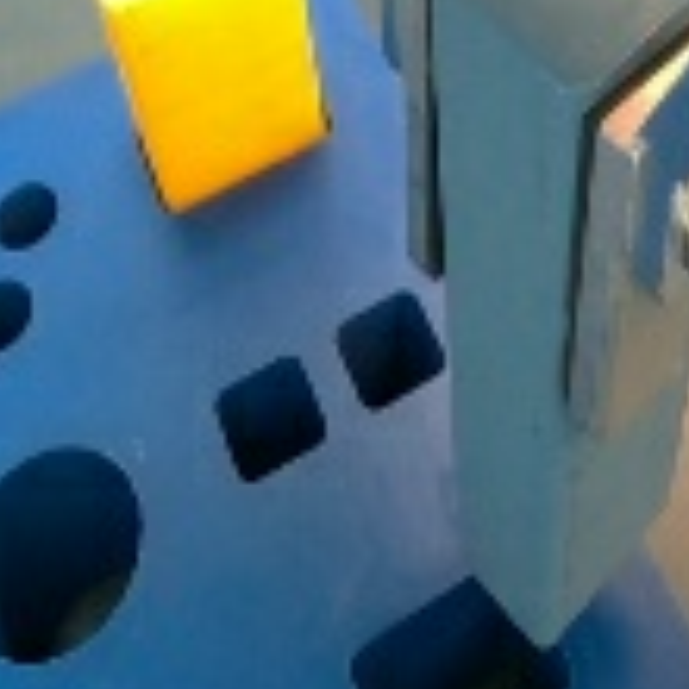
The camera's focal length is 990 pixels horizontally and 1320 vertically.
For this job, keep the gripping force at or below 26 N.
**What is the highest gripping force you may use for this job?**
The highest gripping force allowed is 26 N.

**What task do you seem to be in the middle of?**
Fitting blocks into matching holes

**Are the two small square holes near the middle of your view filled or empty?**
Empty

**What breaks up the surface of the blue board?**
Round and square cut-out holes

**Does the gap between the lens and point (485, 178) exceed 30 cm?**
Nope

